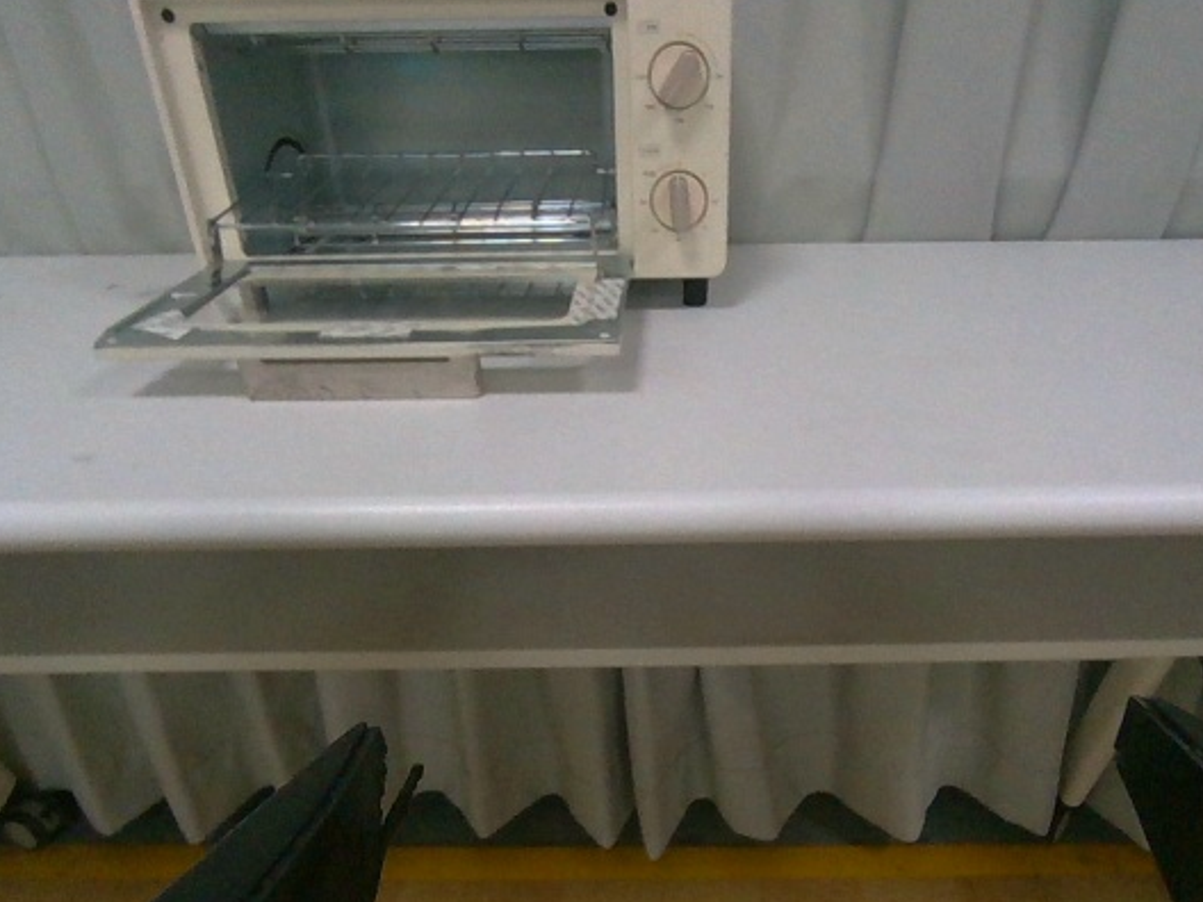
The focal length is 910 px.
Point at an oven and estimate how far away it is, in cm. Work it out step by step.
Pixel: (666, 128)
Edge pixels: (181, 193), (728, 186)
Size in the image = √((728 − 181)² + (193 − 186)²) = 547 px
Actual size ≈ 39.8 cm
Depth = focal length × actual size ÷ size in the image = 910 × 39.8 ÷ 547 = 66.2 cm
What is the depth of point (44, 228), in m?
0.741
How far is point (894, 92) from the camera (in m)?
0.671
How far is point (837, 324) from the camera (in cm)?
67.2
